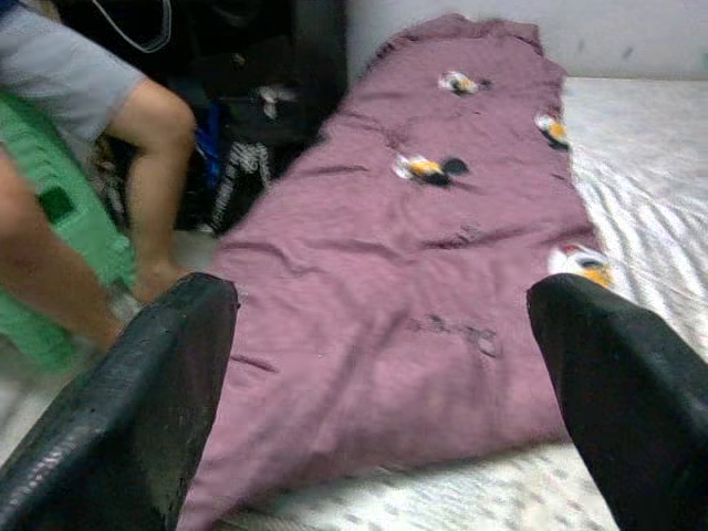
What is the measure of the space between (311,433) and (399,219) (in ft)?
1.24

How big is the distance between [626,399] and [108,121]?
40.87 inches

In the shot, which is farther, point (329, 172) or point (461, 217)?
point (329, 172)

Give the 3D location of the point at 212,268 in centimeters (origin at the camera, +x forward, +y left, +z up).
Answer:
(58.2, 17.9, -1.2)

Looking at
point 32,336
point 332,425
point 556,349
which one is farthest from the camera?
point 32,336

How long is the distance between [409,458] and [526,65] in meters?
1.08

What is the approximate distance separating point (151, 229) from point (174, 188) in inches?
4.16

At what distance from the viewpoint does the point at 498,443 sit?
0.35 metres

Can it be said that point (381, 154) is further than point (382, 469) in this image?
Yes

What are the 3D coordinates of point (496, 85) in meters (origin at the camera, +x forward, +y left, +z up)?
(1.091, -0.348, 0.419)

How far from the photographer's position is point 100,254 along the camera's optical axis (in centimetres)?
104.6

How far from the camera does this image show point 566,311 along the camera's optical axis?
0.09m

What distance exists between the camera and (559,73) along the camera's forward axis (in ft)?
3.62

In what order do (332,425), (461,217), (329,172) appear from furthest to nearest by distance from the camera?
(329,172) → (461,217) → (332,425)

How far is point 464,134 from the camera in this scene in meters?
0.86

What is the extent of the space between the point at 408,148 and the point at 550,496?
0.62 metres

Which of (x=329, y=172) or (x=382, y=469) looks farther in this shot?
(x=329, y=172)

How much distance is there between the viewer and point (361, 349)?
0.35m

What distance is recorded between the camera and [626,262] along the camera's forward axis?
22.30 inches

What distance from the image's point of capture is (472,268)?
524mm

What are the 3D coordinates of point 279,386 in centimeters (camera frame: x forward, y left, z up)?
(33.6, 5.4, -9.5)

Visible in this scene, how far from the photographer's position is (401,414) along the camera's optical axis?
0.33 metres

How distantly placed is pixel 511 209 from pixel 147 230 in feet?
2.57
